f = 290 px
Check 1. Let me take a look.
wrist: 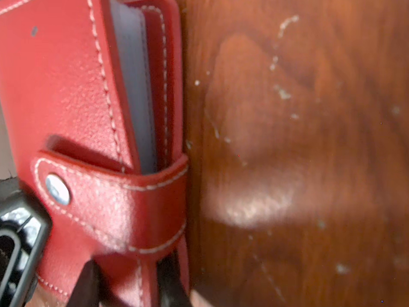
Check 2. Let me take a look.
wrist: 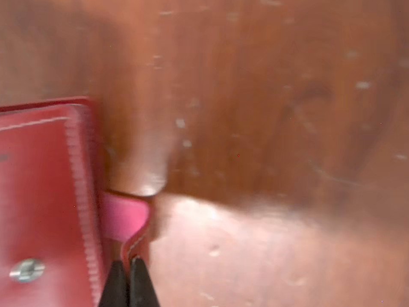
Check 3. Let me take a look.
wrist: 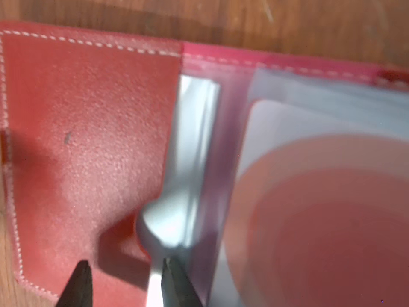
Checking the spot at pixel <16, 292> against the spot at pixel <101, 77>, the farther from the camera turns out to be the spot at pixel <16, 292>.
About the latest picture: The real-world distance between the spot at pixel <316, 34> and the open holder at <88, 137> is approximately 6.5 cm.
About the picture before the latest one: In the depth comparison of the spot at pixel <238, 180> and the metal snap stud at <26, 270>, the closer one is the metal snap stud at <26, 270>.
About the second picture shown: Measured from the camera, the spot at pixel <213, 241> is 12.7 cm away.
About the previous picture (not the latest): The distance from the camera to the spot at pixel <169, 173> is 11.8 cm.
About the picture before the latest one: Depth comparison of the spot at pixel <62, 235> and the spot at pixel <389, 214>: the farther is the spot at pixel <389, 214>.
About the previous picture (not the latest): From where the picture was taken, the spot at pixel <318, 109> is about 10.2 cm away.
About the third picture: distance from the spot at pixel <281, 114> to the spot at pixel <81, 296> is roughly 6.5 cm
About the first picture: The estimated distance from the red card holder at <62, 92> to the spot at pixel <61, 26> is 1.7 cm.
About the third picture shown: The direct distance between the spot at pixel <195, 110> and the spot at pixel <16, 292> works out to 13.0 cm.
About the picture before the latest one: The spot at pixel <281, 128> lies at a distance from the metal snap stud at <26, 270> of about 9.7 cm.
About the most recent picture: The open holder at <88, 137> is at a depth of 8.3 cm.
